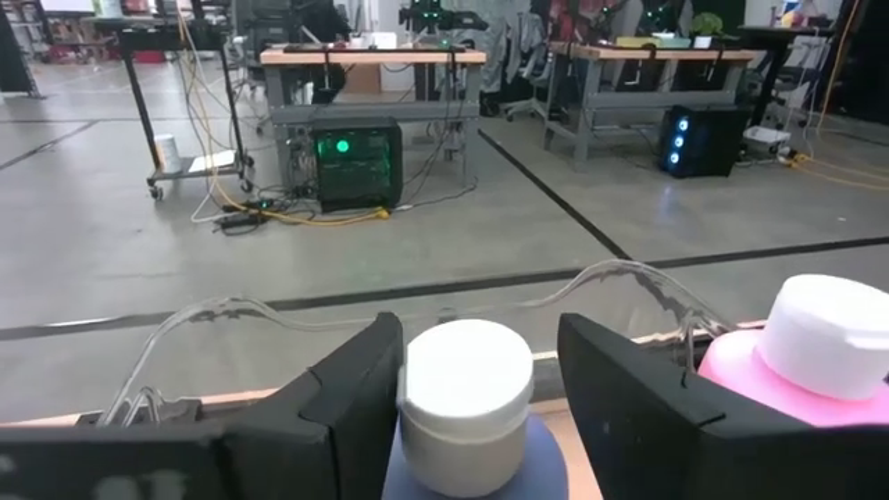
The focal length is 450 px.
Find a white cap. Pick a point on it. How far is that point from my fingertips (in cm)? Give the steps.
Where the fingertips would meet: pixel (489, 332), depth ≈ 11.0 cm
White cap: pixel (823, 346), depth ≈ 11.0 cm
Ahead = object depth − fingertip depth = 11.0 − 11.0 = 0.0 cm
Right of the fingertips ≈ 8.3 cm
Down from the fingertips ≈ 0.4 cm
Distance = √(ahead² + right² + down²) = √(0.0² + 8.3² + 0.4²) = 8.3 cm
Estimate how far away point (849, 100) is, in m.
3.71
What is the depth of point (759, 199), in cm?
280.9
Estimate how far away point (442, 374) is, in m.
0.09
